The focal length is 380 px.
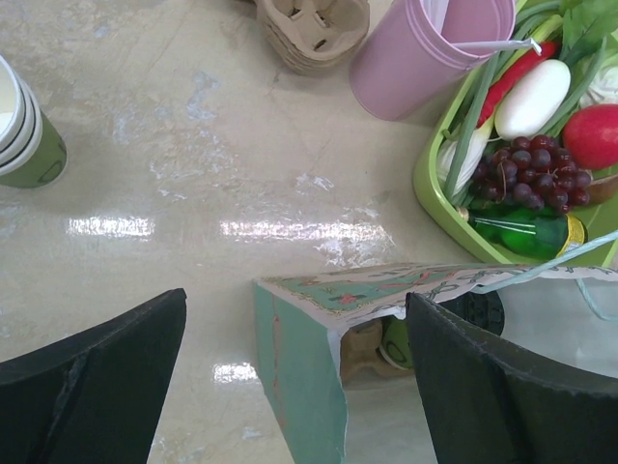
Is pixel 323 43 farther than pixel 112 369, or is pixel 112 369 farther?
pixel 323 43

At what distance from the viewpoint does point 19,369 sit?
71 millimetres

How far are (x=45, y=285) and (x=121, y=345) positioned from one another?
33.6 centimetres

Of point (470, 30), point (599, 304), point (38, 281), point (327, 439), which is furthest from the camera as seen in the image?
point (470, 30)

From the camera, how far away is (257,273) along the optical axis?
417 millimetres

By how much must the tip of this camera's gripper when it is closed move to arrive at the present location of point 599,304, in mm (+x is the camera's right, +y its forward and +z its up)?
(202, 106, -23)

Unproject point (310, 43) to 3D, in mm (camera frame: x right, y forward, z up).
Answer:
(-5, 420, 215)

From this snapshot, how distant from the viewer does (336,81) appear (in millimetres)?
461

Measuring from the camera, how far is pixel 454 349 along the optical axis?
9.7cm

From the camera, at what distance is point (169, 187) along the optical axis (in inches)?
15.62

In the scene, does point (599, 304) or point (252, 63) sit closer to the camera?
point (599, 304)

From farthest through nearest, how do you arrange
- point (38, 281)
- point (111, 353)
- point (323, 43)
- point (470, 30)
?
point (323, 43) > point (470, 30) > point (38, 281) > point (111, 353)

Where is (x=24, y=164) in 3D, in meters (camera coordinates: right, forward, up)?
(-0.219, 0.280, 0.053)

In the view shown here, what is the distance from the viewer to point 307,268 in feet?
1.421

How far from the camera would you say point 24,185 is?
324mm

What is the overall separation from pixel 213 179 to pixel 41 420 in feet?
1.181

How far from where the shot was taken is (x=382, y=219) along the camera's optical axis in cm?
46.5

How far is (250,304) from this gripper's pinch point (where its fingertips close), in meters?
0.276

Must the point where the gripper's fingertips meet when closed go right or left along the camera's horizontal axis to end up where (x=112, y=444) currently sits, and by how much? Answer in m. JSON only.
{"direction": "left", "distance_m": 0.042}

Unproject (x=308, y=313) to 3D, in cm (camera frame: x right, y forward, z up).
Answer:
(-0.4, 19.7, -4.1)

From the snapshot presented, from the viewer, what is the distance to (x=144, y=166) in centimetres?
39.1

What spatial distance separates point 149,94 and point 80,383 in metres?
0.388

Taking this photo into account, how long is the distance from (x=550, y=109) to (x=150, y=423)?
523 millimetres

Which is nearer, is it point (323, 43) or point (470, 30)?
point (470, 30)

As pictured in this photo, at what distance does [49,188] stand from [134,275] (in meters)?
0.117

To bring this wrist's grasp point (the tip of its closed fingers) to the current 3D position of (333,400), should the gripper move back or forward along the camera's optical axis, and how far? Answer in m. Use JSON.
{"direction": "forward", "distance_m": 0.019}

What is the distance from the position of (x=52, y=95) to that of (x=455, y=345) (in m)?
0.439
